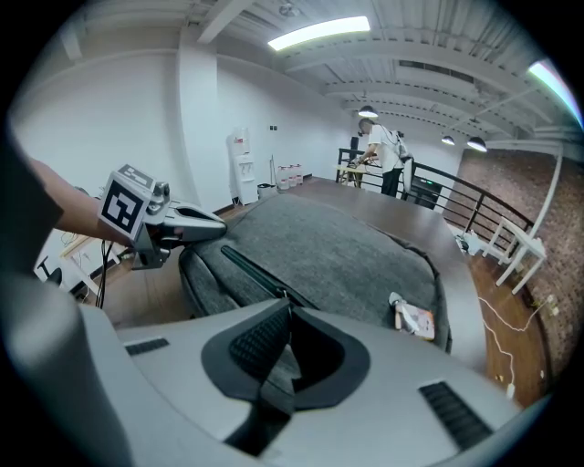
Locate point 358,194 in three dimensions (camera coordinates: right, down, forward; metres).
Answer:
(0.362, -0.200, 0.687)

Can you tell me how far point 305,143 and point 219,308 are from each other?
4.002 m

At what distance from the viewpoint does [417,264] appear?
6.61 inches

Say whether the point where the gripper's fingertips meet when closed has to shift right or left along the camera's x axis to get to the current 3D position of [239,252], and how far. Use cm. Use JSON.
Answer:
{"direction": "left", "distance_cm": 5.9}

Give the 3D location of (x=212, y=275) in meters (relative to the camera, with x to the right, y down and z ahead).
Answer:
(-0.100, 0.055, 0.156)

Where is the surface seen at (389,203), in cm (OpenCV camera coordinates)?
(48.4, -13.7, 58.8)

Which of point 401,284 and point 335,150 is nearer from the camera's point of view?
point 401,284

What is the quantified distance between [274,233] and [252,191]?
2410 millimetres

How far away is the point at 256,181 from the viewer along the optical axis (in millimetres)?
2656

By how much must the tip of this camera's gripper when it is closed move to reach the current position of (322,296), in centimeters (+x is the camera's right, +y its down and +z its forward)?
(3.9, 1.4, 2.4)

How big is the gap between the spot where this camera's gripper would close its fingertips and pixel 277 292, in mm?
26

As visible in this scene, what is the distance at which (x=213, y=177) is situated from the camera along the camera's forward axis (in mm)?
1888

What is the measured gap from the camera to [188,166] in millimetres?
1498

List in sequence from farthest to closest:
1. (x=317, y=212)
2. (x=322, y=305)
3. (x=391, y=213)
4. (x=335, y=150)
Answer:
(x=335, y=150)
(x=391, y=213)
(x=317, y=212)
(x=322, y=305)

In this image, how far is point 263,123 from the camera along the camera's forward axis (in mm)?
2226

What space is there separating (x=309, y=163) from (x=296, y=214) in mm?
4051

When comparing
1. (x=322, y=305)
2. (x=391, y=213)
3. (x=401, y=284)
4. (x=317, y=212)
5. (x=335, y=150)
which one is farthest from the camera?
(x=335, y=150)

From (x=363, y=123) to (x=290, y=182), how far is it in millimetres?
2053

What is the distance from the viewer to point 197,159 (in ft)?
5.126

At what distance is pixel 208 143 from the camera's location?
160.4 cm

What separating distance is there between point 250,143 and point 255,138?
0.554 ft

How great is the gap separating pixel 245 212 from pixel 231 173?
91.18 inches

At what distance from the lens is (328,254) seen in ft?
0.532

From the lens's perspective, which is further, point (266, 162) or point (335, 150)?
point (335, 150)

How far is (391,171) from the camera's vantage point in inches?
57.52

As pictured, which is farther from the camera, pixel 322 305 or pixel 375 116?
pixel 375 116

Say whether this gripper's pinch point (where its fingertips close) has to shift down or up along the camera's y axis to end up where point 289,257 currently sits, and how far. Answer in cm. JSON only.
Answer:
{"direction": "up", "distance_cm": 2.3}
